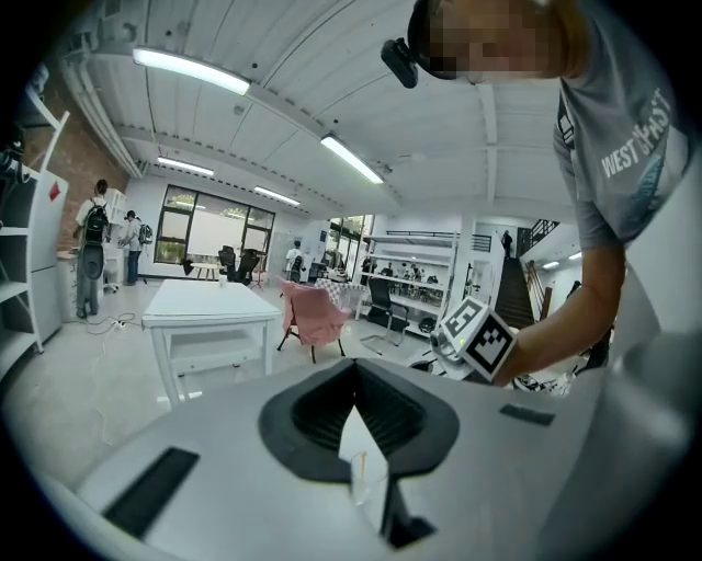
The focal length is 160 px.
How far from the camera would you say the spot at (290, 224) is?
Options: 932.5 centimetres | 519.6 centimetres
519.6 centimetres
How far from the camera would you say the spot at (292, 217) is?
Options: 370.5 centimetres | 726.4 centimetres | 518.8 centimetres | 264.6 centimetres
518.8 centimetres
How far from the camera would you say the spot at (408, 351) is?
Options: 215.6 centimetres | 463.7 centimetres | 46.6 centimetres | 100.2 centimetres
215.6 centimetres
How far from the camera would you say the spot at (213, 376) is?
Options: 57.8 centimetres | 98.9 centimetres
98.9 centimetres
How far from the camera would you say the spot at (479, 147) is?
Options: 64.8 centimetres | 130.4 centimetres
130.4 centimetres
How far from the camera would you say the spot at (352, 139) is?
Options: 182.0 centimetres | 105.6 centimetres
182.0 centimetres
